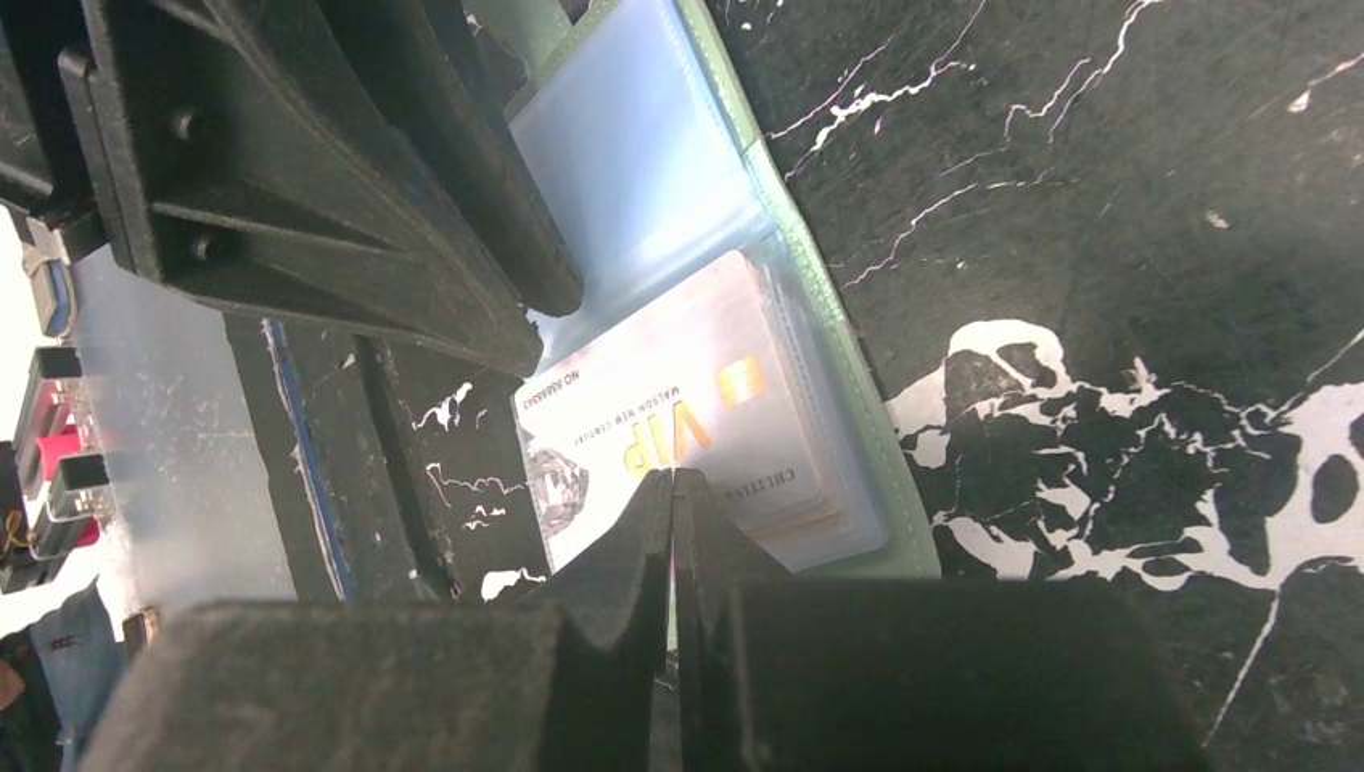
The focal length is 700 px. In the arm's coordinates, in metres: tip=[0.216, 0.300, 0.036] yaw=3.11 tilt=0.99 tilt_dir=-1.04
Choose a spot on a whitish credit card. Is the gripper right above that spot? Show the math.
Whitish credit card: at (669, 394)
Spot straight below the gripper: (741, 464)
Offset right in the image ≈ -0.010 m
Offset up in the image ≈ 0.017 m
Image right, in the arm's axes = (cos(yaw), sin(yaw)) = (cos(3.11), sin(3.11)) = (-1.000, 0.032)
Image up, in the arm's axes = (-sin(yaw), cos(yaw)) = (-0.032, -1.000)
Move = offset right * image right + offset up * image up = -0.010 * (-1.000, 0.032) + 0.017 * (-0.032, -1.000) = (0.009, -0.017) m
Target = tip + move = (0.216, 0.300) + (0.009, -0.017) = (0.225, 0.283) m
Distance to move = sqrt(0.009^2 + (-0.017)^2) = 0.019 m
Lined up (within 0.02 m)? 0.019 < 0.02, so yes
